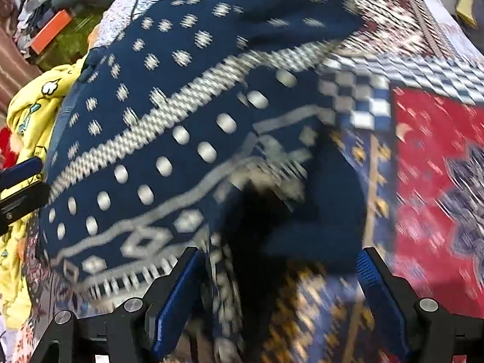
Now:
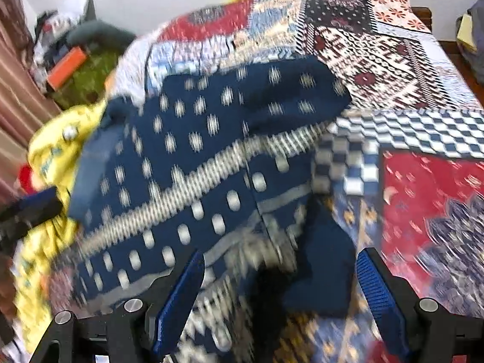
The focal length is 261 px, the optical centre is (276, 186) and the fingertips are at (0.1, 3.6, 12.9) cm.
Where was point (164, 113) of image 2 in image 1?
[146, 31]
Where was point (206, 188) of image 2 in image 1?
[193, 107]
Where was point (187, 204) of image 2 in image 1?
[169, 127]
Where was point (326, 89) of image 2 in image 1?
[335, 7]
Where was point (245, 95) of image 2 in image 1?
[242, 8]
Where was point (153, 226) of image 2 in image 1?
[126, 156]
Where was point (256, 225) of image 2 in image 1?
[252, 151]
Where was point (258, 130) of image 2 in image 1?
[257, 46]
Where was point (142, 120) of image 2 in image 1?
[121, 44]
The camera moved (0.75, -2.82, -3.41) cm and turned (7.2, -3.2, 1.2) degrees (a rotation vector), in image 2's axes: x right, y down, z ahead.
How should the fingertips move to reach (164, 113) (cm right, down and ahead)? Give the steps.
Match in image 1: (146, 31)
Lens distortion: too large to triangulate
Depth by eye ≈ 20.8 cm
Right of the camera ≈ -9.9 cm
Down from the camera ≈ -6.4 cm
From the fingertips = (right, down, depth) - fingertips = (-9.9, -6.4, 20.8) - (0.1, 3.6, 12.9) = (-10.0, -10.0, 7.9) cm
If I closed now, would that point be between the fingertips? no
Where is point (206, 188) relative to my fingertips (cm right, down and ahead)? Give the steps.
Match in image 1: (193, 107)
Lens distortion: too large to triangulate
Depth by eye ≈ 19.1 cm
Right of the camera ≈ -5.3 cm
Down from the camera ≈ 0.1 cm
From the fingertips = (right, down, depth) - fingertips = (-5.3, 0.1, 19.1) - (0.1, 3.6, 12.9) = (-5.4, -3.5, 6.2) cm
If I closed now, would that point be between the fingertips? no
